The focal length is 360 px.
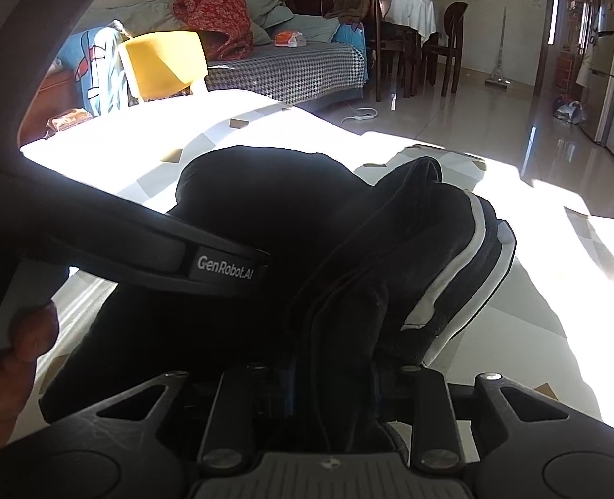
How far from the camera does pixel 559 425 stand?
0.055 meters

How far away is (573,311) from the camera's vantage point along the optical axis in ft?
1.022

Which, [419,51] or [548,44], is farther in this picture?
[548,44]

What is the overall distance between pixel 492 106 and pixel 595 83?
975 millimetres

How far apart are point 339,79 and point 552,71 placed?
335.7cm

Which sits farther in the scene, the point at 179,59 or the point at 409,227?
the point at 179,59

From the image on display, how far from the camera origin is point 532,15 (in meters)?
3.113

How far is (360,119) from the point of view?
5.947 feet

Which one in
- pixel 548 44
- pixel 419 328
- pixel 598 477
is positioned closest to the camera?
pixel 598 477

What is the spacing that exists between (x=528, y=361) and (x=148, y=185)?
60.7cm

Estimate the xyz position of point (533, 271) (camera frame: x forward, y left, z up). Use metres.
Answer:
(0.374, -0.265, -0.023)

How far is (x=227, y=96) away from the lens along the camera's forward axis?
89.7cm

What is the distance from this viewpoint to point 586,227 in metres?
0.575

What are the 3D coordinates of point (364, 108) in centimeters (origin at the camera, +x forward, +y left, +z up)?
(199.7, -32.3, 81.3)

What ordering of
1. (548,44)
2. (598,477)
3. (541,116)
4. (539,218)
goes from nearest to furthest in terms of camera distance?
(598,477) → (539,218) → (541,116) → (548,44)

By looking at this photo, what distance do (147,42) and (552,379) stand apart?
1016 millimetres

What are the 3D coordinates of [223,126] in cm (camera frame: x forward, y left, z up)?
(75.3, 18.1, 26.4)

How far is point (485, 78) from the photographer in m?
3.760

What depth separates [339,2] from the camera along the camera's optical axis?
1924 millimetres

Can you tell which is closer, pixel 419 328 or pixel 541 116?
pixel 419 328

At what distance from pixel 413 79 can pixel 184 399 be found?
285.3cm

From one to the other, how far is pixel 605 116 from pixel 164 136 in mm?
2863

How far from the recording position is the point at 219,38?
1.180 m
